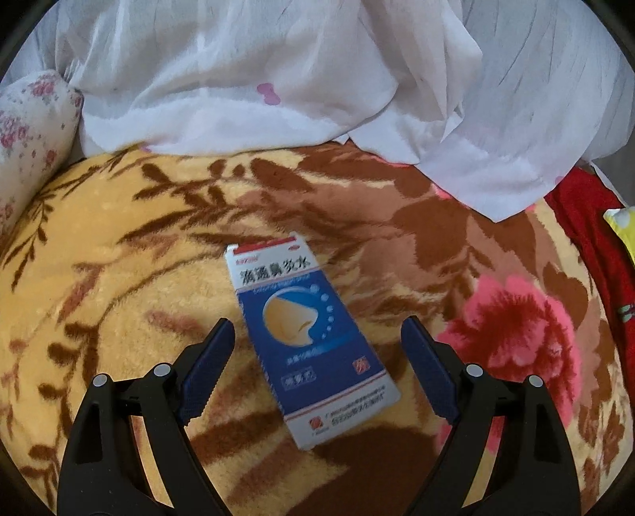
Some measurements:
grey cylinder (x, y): can't see any grey cylinder
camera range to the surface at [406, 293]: 6.5 inches
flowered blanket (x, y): [118, 278]
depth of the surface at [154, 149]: 9.9 inches
